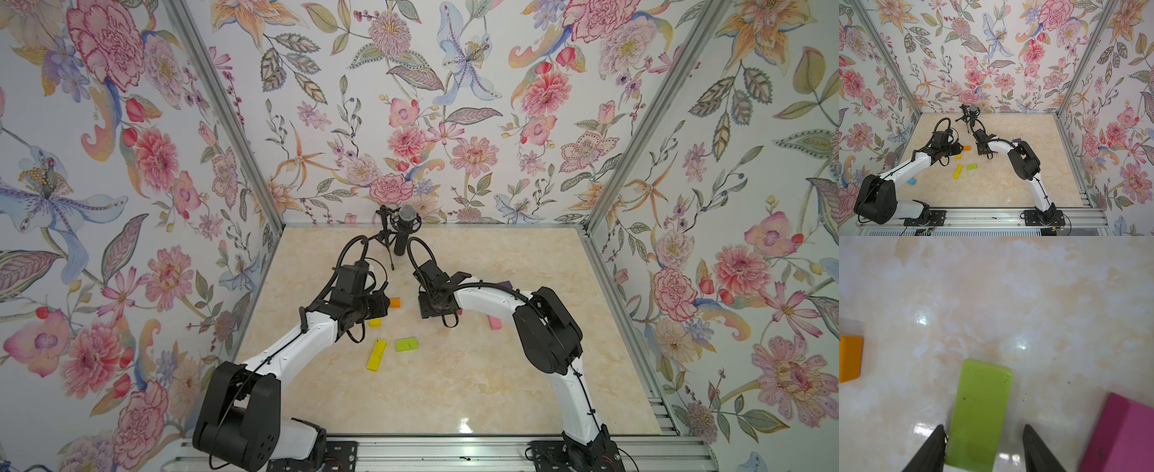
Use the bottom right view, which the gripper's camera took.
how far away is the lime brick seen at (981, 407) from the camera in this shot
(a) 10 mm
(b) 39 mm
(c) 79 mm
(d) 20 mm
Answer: (c)
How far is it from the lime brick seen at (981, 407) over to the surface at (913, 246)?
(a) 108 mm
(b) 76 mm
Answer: (a)
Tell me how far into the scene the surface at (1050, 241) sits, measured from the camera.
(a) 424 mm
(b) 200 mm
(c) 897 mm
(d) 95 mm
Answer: (d)
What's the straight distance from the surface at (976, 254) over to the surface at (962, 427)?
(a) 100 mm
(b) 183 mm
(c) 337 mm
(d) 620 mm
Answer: (a)
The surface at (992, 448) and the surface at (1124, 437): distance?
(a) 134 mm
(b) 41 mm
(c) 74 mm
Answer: (c)
